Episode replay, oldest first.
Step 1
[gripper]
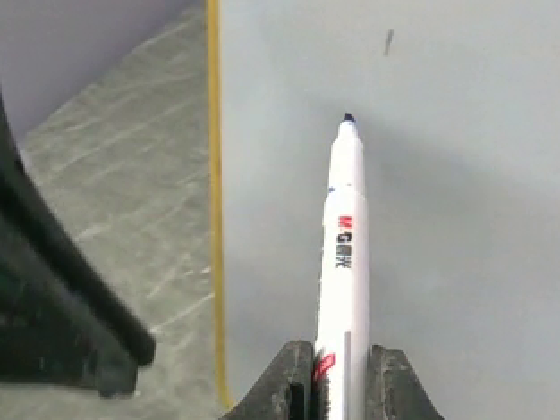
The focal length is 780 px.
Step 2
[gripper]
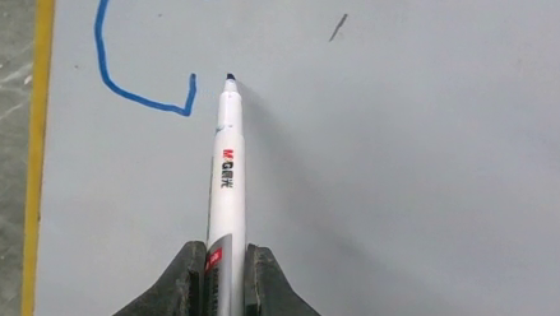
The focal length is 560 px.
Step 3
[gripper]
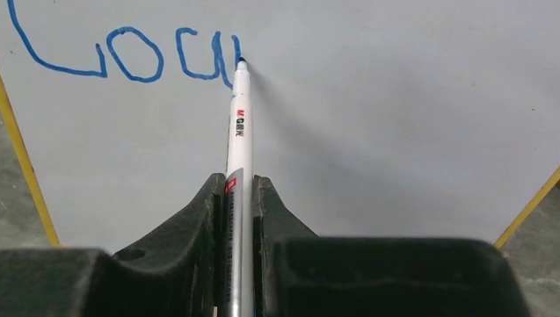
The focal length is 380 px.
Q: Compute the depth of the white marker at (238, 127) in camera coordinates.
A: around 6.0 in
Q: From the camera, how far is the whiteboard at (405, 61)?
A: around 7.9 in
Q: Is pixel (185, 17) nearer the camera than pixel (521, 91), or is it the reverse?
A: pixel (185, 17)
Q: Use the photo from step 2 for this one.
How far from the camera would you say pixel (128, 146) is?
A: around 9.0 in
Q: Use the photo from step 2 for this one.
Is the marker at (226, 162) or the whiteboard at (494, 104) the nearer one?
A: the marker
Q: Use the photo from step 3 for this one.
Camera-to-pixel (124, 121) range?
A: around 8.4 in
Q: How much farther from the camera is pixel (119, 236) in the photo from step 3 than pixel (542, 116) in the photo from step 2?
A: 1.7 in
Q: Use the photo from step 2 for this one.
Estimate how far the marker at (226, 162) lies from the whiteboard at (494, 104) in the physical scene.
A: around 5.0 in
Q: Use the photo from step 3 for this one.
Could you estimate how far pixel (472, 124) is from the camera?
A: around 9.1 in
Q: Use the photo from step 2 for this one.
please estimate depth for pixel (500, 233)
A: around 10.7 in
